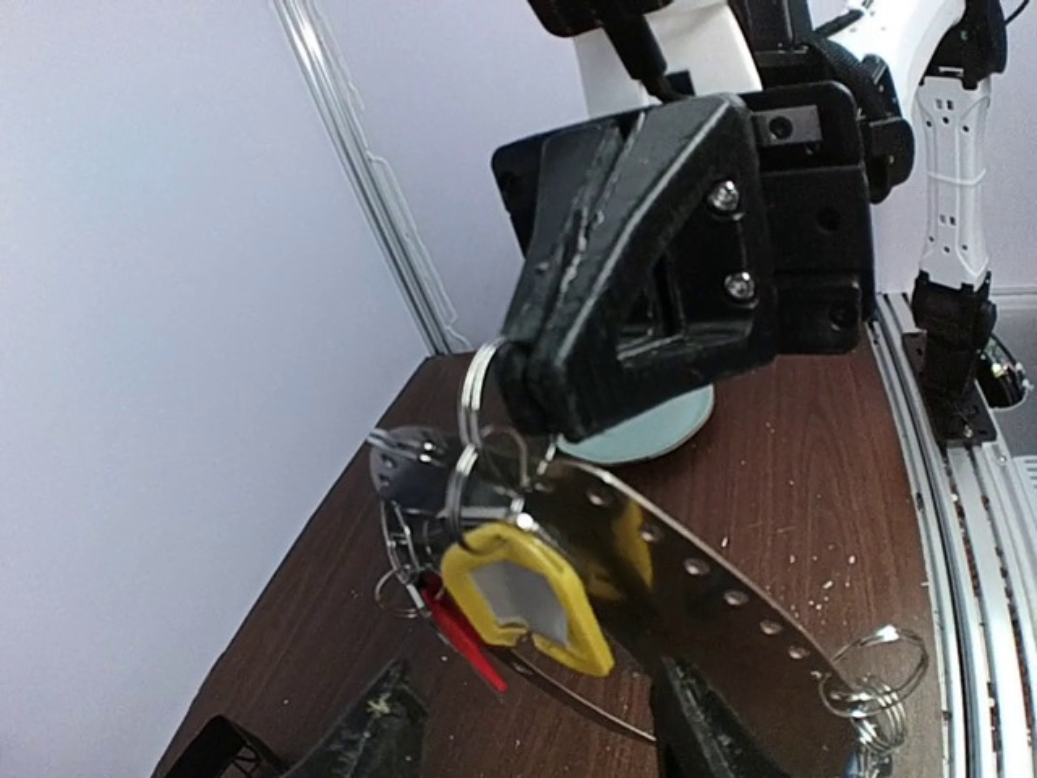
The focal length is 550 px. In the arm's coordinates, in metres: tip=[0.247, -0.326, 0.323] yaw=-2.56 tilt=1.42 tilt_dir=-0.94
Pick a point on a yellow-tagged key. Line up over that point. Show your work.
Yellow-tagged key: pixel (512, 584)
Going straight down, the gripper lands at: (539, 683)
Error right in the picture ≈ 0.004 m
Error up in the picture ≈ 0.003 m
Picture right, in the arm's axes = (cos(yaw), sin(yaw)) = (cos(-2.56), sin(-2.56)) = (-0.836, -0.549)
Picture up, in the arm's axes = (-sin(yaw), cos(yaw)) = (0.549, -0.836)
Move = error right * picture right + error up * picture up = 0.004 * (-0.836, -0.549) + 0.003 * (0.549, -0.836) = (-0.002, -0.005) m
Goal = tip + move = (0.247, -0.326) + (-0.002, -0.005) = (0.245, -0.331) m
Distance to move = sqrt((-0.002)^2 + (-0.005)^2) = 0.005 m
Lined up before moving (within 0.02 m)? 0.005 < 0.02, so yes
